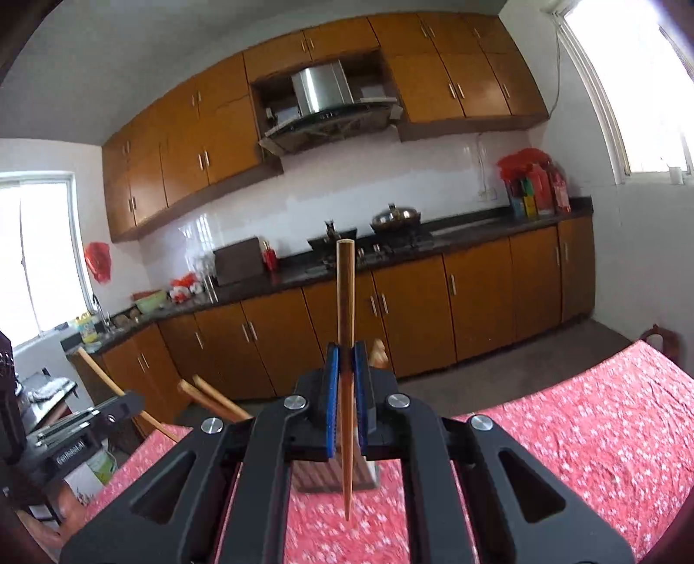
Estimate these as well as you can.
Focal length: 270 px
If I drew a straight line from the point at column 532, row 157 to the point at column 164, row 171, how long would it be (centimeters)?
263.1 cm.
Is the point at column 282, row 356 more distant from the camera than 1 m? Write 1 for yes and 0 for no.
1
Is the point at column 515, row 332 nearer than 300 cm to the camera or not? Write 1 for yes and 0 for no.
1
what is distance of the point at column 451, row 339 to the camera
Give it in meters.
1.407 m.
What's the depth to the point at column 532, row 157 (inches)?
56.1 in.
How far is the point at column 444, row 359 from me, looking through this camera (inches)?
56.8 in.
